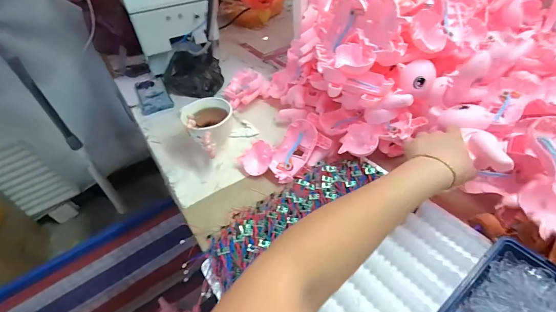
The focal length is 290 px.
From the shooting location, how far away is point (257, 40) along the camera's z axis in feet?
3.486

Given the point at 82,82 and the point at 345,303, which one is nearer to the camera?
the point at 345,303

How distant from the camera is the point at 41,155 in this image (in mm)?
1264

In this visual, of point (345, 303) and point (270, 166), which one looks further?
point (270, 166)

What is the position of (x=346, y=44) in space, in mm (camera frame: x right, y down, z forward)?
(117, -190, 493)

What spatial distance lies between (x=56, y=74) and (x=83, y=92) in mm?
124

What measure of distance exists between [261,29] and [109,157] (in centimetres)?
96.9

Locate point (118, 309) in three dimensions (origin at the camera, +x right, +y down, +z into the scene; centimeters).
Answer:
(-59.5, 57.2, 108.0)

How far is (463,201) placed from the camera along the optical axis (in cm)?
57.9

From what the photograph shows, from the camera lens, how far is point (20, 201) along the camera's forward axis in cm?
128.2

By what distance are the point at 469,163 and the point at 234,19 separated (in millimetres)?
993

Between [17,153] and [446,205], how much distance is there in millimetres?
1575

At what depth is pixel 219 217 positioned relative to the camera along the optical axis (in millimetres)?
517

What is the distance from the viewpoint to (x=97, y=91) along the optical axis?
124.6cm

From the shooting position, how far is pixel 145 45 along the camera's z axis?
2.592 ft

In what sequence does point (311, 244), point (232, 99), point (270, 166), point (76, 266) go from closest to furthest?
point (311, 244) < point (270, 166) < point (232, 99) < point (76, 266)

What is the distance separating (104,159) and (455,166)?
4.941ft

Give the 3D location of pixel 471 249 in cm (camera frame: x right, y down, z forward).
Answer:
(29.0, 14.1, 43.5)

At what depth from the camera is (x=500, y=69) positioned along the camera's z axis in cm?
51.0

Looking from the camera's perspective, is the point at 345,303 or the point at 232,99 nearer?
the point at 345,303

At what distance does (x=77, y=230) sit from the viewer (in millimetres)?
1468

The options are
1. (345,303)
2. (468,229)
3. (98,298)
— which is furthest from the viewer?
(98,298)

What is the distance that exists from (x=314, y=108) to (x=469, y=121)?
0.313 metres
